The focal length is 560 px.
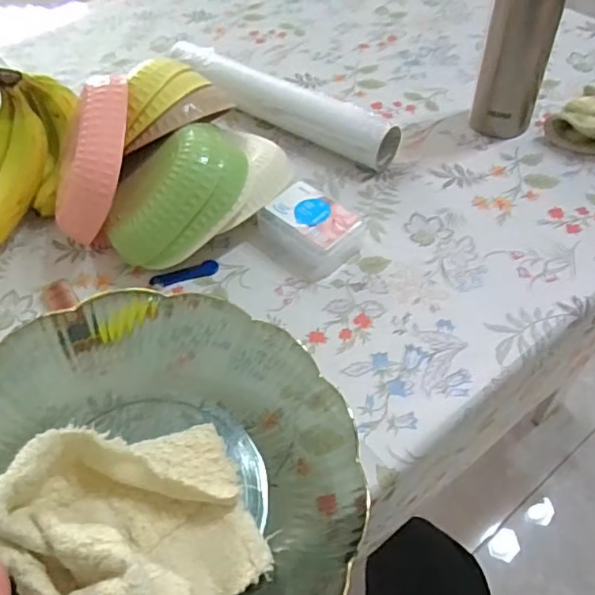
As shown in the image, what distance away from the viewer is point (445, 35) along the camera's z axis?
29.76 inches

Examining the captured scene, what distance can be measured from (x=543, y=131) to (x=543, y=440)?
2.465ft

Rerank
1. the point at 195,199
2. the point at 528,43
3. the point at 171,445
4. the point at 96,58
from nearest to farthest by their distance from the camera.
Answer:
the point at 171,445 → the point at 195,199 → the point at 528,43 → the point at 96,58

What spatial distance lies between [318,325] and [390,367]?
0.07 m

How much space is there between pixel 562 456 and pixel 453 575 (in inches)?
24.90

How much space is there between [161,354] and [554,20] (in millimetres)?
466

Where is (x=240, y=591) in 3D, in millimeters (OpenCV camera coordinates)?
(-33, 171, 326)

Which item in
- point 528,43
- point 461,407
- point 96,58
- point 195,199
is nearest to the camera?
point 461,407

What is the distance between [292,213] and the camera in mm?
506

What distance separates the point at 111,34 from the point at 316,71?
32.5cm

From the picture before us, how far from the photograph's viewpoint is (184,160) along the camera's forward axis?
1.530 feet

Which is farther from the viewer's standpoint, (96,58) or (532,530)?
(532,530)

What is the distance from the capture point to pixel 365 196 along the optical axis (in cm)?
56.6

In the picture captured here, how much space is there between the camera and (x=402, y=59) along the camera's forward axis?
0.72 meters

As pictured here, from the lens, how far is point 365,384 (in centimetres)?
43.2

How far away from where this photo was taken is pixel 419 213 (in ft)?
1.79

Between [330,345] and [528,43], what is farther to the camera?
[528,43]

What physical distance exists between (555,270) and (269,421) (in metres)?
0.28

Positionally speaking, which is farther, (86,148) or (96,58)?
(96,58)

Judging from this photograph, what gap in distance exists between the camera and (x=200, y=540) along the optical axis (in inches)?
13.67

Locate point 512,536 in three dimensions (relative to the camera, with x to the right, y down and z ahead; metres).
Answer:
(0.401, 0.446, 1.046)

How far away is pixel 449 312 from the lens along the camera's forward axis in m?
0.47

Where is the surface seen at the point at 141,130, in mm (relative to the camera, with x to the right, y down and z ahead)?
(-136, -146, 488)
